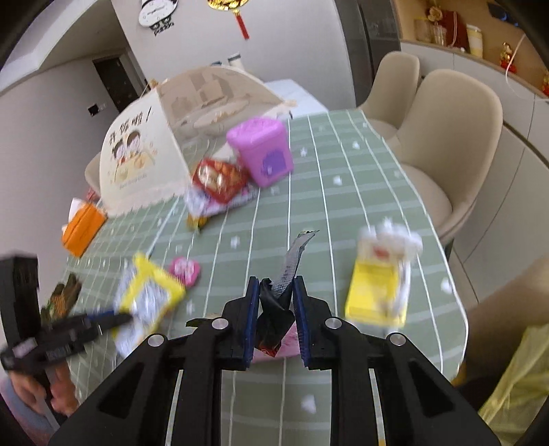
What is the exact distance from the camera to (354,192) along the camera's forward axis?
0.279 meters

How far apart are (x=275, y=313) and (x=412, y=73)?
3.601 feet

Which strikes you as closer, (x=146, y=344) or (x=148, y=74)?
(x=146, y=344)

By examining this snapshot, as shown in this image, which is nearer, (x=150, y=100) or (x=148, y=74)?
(x=150, y=100)

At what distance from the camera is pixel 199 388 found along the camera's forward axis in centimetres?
4.6

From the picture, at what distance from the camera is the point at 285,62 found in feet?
4.595

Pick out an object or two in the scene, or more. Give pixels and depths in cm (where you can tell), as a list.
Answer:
- crumpled black wrapper [279,301]: 10.8 cm
- orange box [84,230]

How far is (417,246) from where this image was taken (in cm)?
13.5

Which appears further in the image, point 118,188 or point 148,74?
point 148,74

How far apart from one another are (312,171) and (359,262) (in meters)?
0.197

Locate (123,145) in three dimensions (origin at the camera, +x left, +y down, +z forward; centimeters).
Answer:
(38.7, -21.9, 40.9)

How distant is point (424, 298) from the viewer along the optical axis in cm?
16.5

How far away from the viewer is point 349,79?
151.6 cm

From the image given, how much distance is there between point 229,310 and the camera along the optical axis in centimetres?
9.1

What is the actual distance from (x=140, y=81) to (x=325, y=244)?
4.481 meters

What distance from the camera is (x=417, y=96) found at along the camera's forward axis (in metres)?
0.553

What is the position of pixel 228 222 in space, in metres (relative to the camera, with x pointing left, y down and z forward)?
(0.069, -0.013, 0.310)

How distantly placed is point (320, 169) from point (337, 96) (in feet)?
6.069
